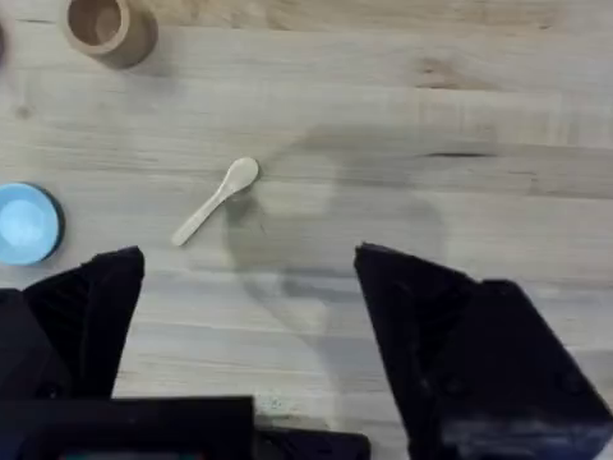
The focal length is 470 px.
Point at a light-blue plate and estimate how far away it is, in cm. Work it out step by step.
Pixel: (19, 219)
Edge pixels: (19, 183), (19, 265)
Span in the image = 265 − 183 = 82 px
Physical span ≈ 7.8 cm
Distance from the camera = focal length × physical span / span in the image = 470 × 7.8 / 82 = 44.7 cm
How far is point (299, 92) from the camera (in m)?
0.427
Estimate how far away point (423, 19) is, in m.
0.414
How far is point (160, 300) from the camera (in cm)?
45.5
